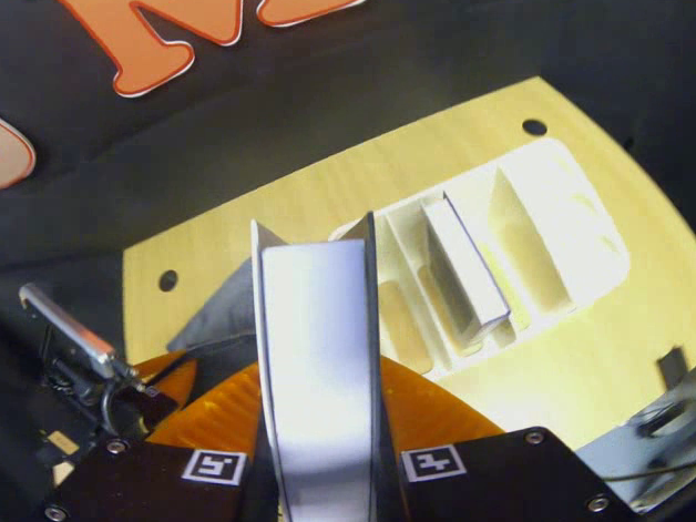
Pixel (224, 22) appears at a camera distance of 29.1cm.
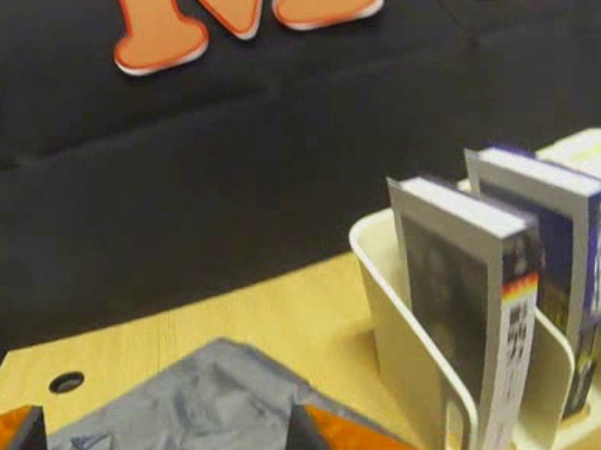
Pixel (67, 256) appears at a camera distance of 64.4cm.
